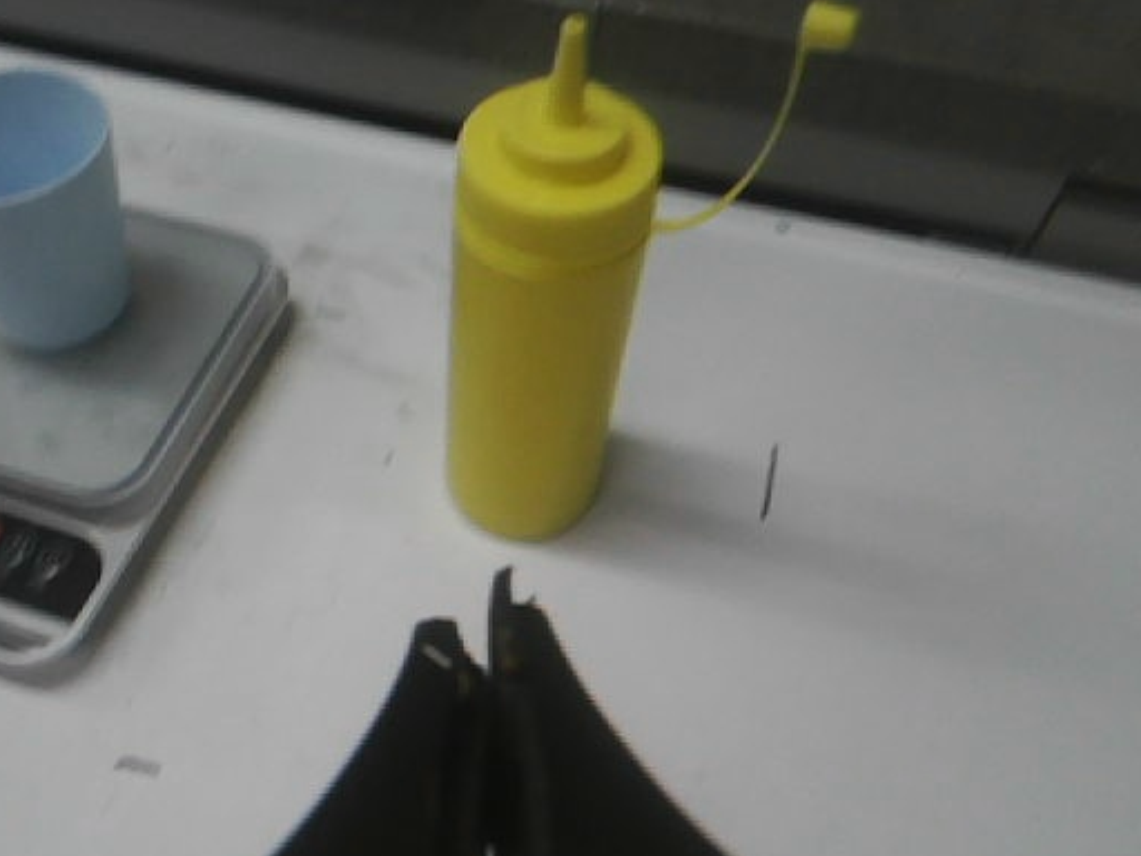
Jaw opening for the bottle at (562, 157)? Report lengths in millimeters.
My estimate is 56 millimeters.

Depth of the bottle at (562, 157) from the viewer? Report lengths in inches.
Approximately 12.2 inches.

